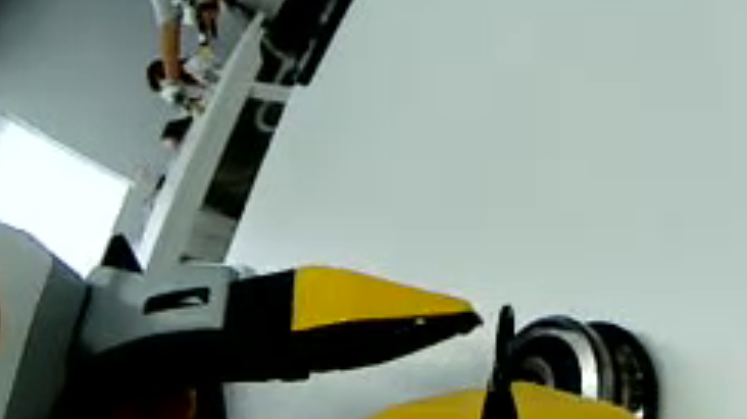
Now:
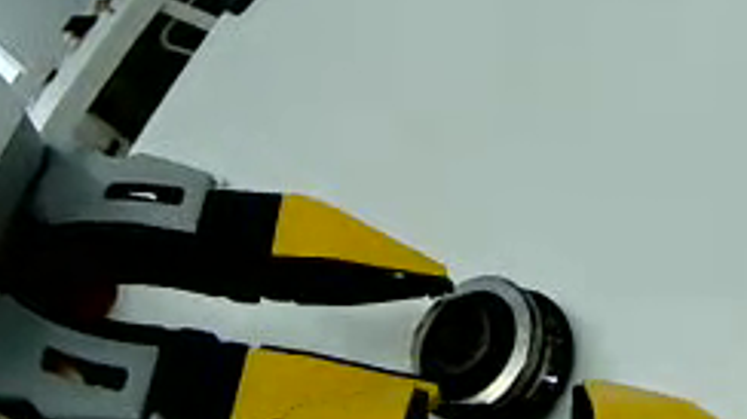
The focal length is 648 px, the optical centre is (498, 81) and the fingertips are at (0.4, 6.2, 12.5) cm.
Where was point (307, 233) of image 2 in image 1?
[326, 302]
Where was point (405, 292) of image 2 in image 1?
[433, 335]
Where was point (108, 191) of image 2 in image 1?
[145, 306]
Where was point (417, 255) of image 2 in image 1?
[440, 297]
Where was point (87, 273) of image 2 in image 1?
[146, 388]
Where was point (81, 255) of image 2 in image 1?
[136, 371]
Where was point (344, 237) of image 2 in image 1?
[363, 296]
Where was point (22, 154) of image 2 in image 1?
[61, 296]
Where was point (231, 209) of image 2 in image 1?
[253, 296]
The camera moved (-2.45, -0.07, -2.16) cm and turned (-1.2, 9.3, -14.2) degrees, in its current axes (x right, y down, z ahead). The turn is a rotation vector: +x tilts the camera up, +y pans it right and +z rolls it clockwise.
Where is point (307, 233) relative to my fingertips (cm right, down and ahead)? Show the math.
Same point in image 1: (326, 302)
Lens distortion: large, but it has little effect on this depth
Without the rotation = (326, 302) rotated by (1.2, -9.3, 14.2) degrees = (158, 236)
Parallax in x = 158 - 307 = -149 px
Pixels from centre = 158 - 498 = -340 px
Depth = (focal length * move right - pixels from centre * move ahead) / parallax = (648 * (-2.45) - (-340) * (-2.16)) / (-149) = (-1587.6 - 734.4) / (-149) = -2322 / (-149) = 15.6 cm
Right of the camera: about -4.8 cm
Down from the camera: about 3.9 cm
Offset = (right, down, depth) - fingertips = (-4.8, 3.9, 15.6) - (0.4, 6.2, 12.5) = (-5.2, -2.3, 3.1) cm
Would the fingertips close on that exact spot? no
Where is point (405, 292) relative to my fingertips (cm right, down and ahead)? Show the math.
Same point in image 1: (433, 335)
Lens distortion: large, but it has little effect on this depth
Without the rotation = (433, 335) rotated by (1.2, -9.3, 14.2) degrees = (265, 291)
Parallax in x = 265 - 405 = -140 px
Pixels from centre = 265 - 498 = -233 px
Depth = (focal length * move right - pixels from centre * move ahead) / parallax = (648 * (-2.45) - (-233) * (-2.16)) / (-140) = (-1587.6 - 503.28) / (-140) = -2090.88 / (-140) = 14.9 cm
Right of the camera: about -2.2 cm
Down from the camera: about 5.1 cm
Offset = (right, down, depth) - fingertips = (-2.2, 5.1, 14.9) - (0.4, 6.2, 12.5) = (-2.6, -1.1, 2.4) cm
Would the fingertips close on that exact spot? no
